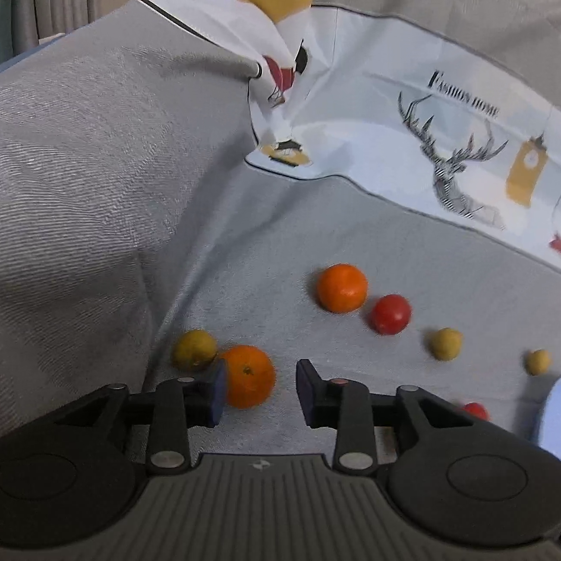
Prompt: When the small yellow fruit near [194, 351] is moved to the cherry tomato near [391, 314], does it go right or left in the photo?
Response: right

Prompt: For the cherry tomato near [391, 314] to reach the location of the larger orange near [342, 285], what distances along the camera's left/right, up/down and forward/back are needed? I need it in inches.
Response: left by 1.5, up by 0.9, forward by 0.1

Prompt: Which direction must the yellowish-brown round fruit near [537, 363] be moved, horizontally, to be centred in the photograph?
Response: left

Prompt: is the larger orange near [342, 285] more than 0.7 in across
Yes or no?
Response: yes

